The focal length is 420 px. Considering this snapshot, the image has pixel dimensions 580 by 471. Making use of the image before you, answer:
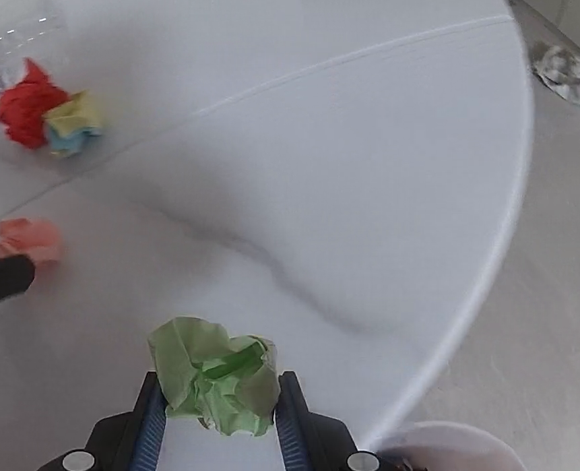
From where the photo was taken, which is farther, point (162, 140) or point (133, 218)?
point (162, 140)

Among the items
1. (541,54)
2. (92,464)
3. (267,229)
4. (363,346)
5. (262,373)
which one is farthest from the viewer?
(541,54)

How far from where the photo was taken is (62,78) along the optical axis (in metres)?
0.284

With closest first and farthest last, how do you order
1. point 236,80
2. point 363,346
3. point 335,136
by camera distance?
point 363,346 → point 335,136 → point 236,80

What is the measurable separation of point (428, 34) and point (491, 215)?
0.497 ft

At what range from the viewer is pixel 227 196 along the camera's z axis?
0.216 meters

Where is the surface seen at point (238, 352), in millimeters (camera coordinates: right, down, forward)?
(-14, 33, 114)

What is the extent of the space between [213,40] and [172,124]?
0.285ft

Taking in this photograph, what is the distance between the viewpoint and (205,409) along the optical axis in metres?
0.108

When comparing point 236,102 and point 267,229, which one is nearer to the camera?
point 267,229

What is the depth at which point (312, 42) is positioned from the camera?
0.271 m

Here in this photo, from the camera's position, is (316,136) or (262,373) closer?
(262,373)

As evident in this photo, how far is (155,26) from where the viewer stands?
0.985 feet

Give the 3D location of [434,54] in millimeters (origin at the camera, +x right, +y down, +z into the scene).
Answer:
(105, -127, 259)

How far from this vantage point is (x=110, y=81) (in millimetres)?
272

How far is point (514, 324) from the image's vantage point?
878 mm

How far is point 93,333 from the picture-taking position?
18.5cm

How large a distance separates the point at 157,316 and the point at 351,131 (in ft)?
0.478

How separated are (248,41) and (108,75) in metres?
0.107

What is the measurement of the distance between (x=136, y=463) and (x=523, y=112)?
0.279 m

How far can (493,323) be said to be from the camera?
2.897 feet

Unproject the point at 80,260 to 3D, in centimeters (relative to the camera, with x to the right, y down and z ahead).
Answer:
(-11.3, 1.2, 20.5)

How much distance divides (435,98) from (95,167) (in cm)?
21.5
